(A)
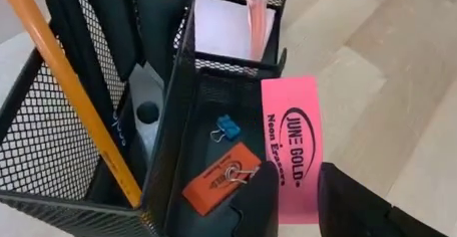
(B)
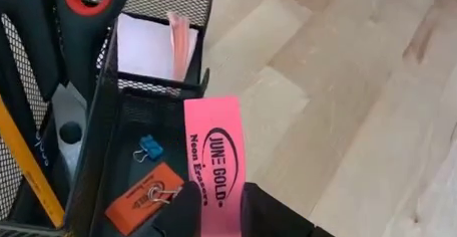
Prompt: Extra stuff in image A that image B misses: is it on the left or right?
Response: Left

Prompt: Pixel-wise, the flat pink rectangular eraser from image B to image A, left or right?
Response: Right

